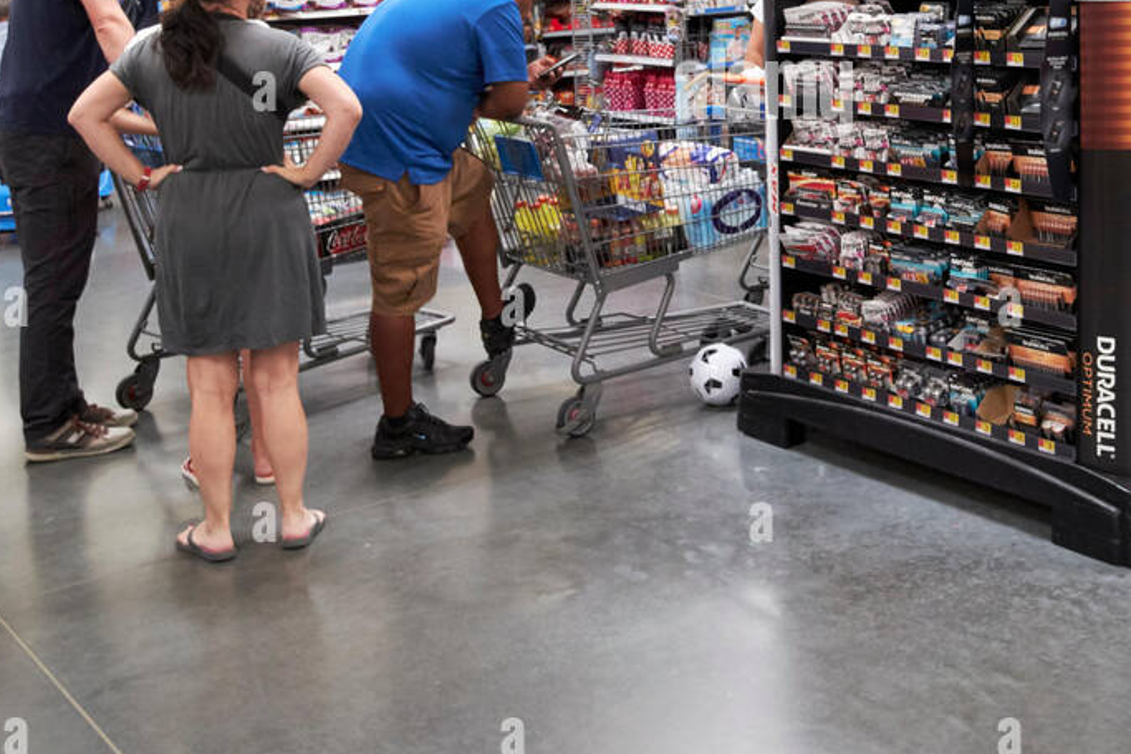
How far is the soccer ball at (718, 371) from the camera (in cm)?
562.1
